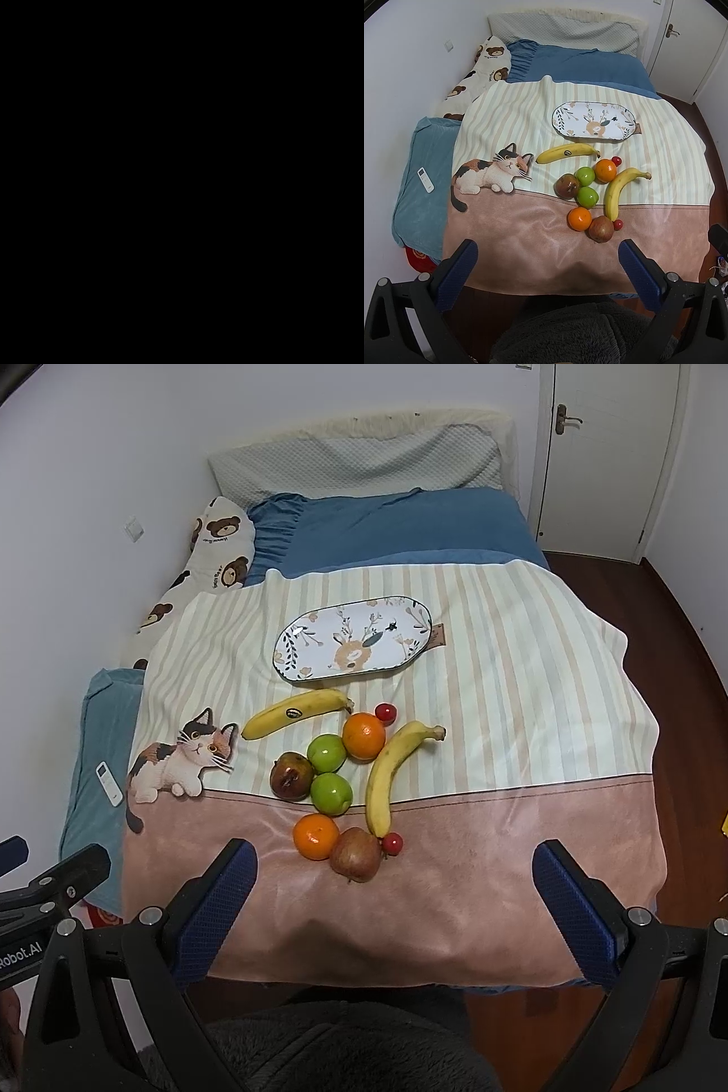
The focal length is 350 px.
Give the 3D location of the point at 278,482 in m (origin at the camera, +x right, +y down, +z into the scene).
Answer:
(-0.487, -1.313, 1.465)

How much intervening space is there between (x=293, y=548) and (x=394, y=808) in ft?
4.287

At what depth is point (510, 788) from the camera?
1.295 feet

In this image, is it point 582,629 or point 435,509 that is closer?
point 582,629

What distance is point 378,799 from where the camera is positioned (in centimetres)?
44.6

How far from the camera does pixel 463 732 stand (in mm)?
440

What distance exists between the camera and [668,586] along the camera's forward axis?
1426 millimetres

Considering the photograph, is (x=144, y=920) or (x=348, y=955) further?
(x=348, y=955)

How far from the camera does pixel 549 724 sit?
40.3cm

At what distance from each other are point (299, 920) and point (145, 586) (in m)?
1.375

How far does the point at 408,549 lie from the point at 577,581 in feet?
3.866

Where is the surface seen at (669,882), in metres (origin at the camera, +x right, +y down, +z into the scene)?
(1.169, 0.591, 0.836)

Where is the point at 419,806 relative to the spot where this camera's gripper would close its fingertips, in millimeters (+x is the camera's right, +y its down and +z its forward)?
(59, 59, 306)

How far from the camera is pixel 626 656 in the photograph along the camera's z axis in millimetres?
1340

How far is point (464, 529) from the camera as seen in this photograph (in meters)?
1.207

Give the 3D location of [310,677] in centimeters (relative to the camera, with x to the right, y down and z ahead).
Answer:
(-8.7, -8.2, 56.1)

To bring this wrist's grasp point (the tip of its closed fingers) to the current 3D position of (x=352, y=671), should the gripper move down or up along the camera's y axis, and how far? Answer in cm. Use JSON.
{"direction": "up", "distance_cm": 13.3}

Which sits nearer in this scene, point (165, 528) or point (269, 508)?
point (165, 528)

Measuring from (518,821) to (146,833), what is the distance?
56.9 centimetres

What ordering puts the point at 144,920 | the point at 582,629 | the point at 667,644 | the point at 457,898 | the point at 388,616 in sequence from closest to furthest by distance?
the point at 144,920 < the point at 457,898 < the point at 582,629 < the point at 388,616 < the point at 667,644

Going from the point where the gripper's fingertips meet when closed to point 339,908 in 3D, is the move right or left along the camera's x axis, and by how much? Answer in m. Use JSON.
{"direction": "left", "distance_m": 0.046}

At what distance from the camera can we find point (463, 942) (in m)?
0.348

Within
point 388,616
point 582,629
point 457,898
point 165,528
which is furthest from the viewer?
point 165,528

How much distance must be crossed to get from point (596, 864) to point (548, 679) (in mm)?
258

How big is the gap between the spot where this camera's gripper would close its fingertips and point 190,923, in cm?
8.0

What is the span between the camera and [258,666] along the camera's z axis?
591 millimetres

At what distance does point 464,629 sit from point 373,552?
0.896 meters
